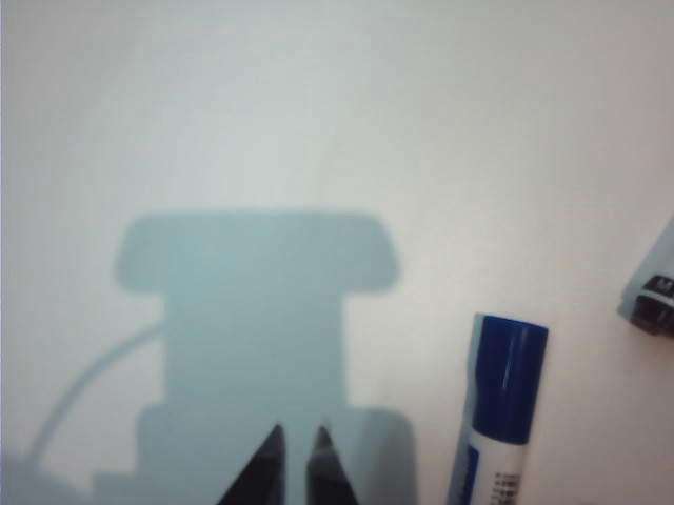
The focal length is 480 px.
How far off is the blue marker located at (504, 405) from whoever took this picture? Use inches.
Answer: Approx. 4.9 inches
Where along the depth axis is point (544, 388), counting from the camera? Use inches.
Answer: Approx. 5.4 inches
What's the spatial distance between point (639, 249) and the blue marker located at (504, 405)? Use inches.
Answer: Approx. 2.4 inches
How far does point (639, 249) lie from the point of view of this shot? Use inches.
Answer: Approx. 5.4 inches
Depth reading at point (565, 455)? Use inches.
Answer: Approx. 5.4 inches
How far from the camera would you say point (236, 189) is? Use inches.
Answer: Approx. 5.9 inches
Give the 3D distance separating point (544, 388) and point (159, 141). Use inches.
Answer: Approx. 5.4 inches
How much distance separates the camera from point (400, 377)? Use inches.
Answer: Approx. 5.6 inches
